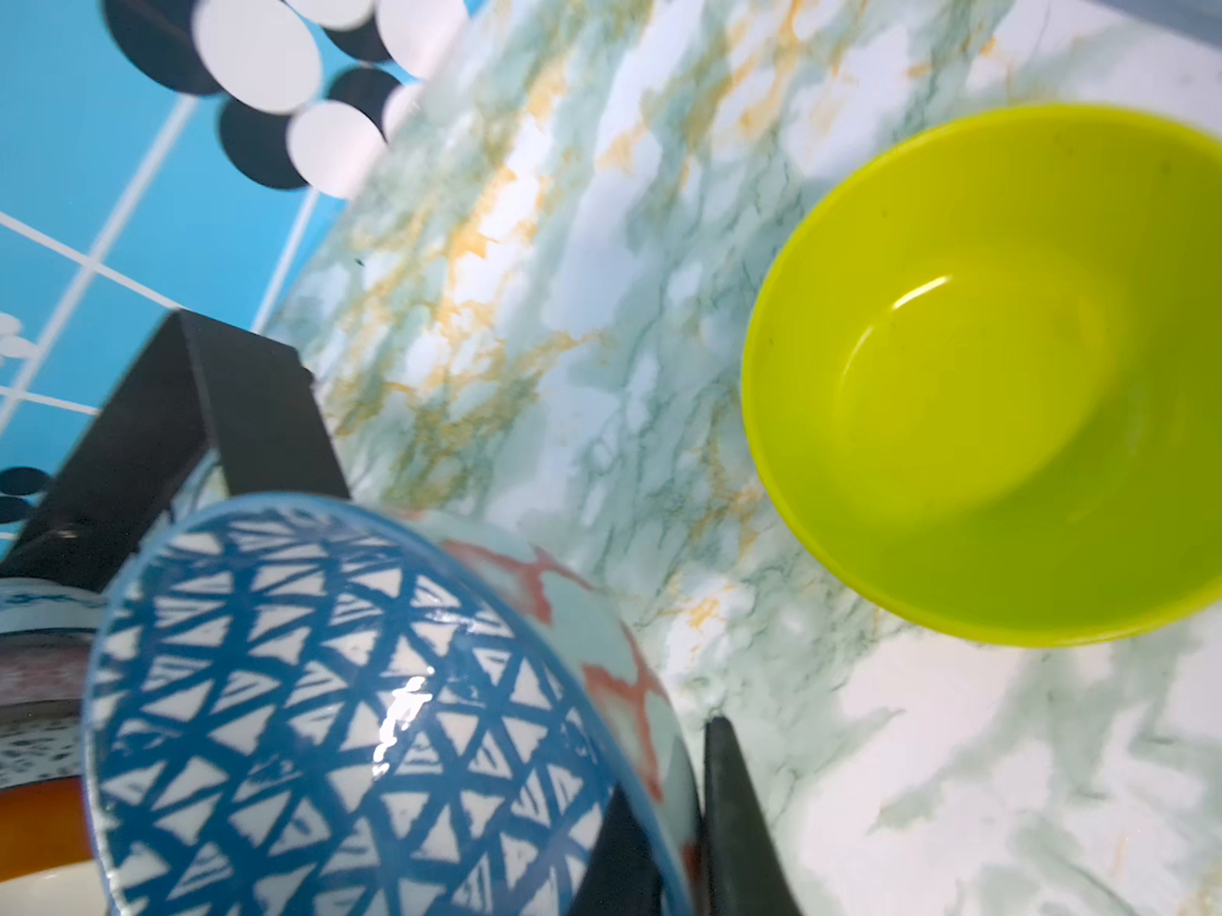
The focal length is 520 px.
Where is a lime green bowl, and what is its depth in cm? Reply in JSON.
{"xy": [1053, 359], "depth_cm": 14.6}
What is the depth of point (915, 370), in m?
0.16
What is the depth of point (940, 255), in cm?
15.3
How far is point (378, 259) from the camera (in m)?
0.29
